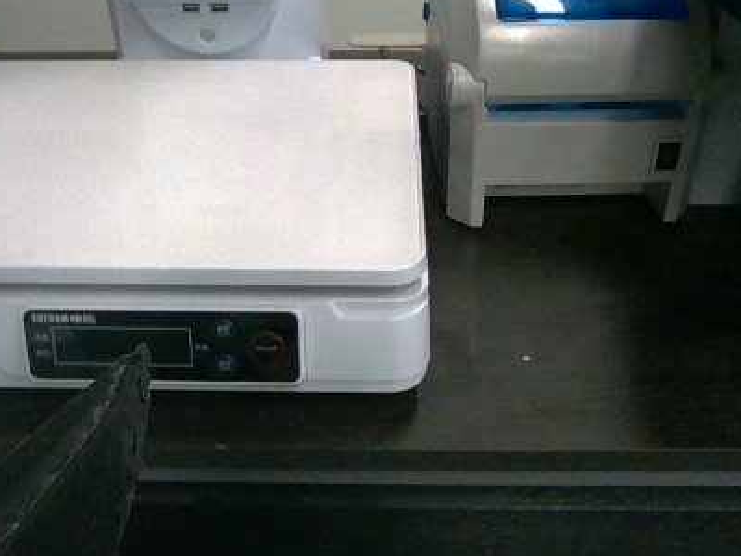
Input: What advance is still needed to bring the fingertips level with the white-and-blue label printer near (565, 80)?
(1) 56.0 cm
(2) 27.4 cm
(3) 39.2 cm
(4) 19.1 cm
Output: 3
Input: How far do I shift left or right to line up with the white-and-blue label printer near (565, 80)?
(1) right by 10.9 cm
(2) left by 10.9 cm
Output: 1
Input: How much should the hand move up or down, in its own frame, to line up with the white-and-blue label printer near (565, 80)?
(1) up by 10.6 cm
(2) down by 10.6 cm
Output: 2
